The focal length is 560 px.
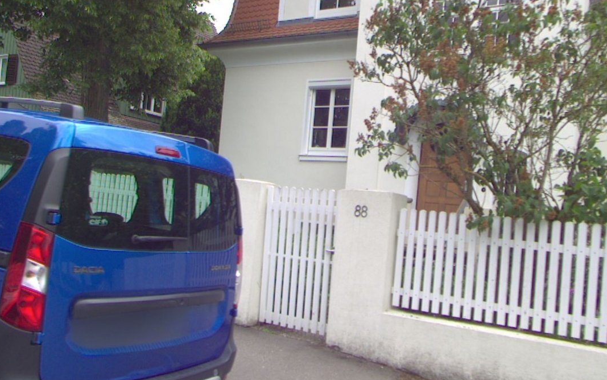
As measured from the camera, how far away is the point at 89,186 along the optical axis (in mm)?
2571

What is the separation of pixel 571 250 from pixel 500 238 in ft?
1.94

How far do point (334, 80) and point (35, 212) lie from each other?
10.9m

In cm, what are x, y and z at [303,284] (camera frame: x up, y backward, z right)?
(-99, -615, 1)

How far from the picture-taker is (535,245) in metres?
4.82

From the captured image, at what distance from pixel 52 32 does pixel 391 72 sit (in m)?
8.86

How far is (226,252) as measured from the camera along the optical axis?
145 inches

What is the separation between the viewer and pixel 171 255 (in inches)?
124

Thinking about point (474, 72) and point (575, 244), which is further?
point (575, 244)

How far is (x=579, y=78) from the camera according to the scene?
458 cm

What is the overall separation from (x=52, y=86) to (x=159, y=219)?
10.3 meters

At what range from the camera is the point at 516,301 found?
4861 mm

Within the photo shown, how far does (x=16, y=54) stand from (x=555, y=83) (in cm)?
2010

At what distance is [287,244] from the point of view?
629cm

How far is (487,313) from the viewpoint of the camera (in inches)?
197

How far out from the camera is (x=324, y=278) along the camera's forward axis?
5971 millimetres

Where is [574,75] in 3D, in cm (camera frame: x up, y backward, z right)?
(84, -424, 208)

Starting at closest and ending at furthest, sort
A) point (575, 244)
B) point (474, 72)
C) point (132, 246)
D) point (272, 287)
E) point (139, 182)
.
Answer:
point (132, 246), point (139, 182), point (474, 72), point (575, 244), point (272, 287)

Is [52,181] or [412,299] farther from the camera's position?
[412,299]

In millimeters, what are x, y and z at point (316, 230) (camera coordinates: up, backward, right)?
(-423, -6064, 148)

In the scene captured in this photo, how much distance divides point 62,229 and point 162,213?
165 centimetres

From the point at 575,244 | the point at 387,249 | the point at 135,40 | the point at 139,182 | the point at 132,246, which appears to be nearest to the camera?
the point at 132,246

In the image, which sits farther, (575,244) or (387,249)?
(387,249)
